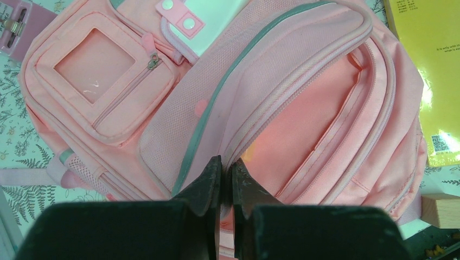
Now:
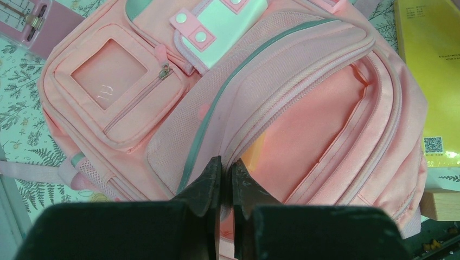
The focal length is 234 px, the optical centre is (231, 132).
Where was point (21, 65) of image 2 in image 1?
[5, 72]
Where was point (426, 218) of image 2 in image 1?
[428, 225]
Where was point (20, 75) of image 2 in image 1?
[4, 81]
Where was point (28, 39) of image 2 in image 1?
[8, 46]
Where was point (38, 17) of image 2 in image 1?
[18, 21]
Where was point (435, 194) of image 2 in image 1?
[437, 201]
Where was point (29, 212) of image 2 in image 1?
[19, 225]
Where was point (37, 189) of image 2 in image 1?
[26, 201]
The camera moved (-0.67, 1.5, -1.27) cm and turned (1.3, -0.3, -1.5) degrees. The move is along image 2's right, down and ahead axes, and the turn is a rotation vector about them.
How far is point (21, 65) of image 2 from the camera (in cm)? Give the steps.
In image 1: (5, 72)
Lens distortion: small
Without the rotation = (5, 72) rotated by (-1.3, 0.3, 1.5) degrees = (10, 72)
Disparity in x = 10 - 21 = -11 px
Pixels from centre = 10 - 231 = -221 px
Depth = (focal length * move right - pixels from centre * move ahead) / disparity = (234 * (-0.67) - (-221) * (-1.27)) / (-11) = (-156.78 - 280.67) / (-11) = -437.45 / (-11) = 39.8 cm
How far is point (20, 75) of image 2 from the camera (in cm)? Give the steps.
In image 1: (4, 81)
Lens distortion: small
Without the rotation = (4, 81) rotated by (-1.3, 0.3, 1.5) degrees = (9, 81)
Disparity in x = 9 - 20 = -11 px
Pixels from centre = 9 - 231 = -222 px
Depth = (focal length * move right - pixels from centre * move ahead) / disparity = (234 * (-0.67) - (-222) * (-1.27)) / (-11) = (-156.78 - 281.94) / (-11) = -438.72 / (-11) = 39.9 cm
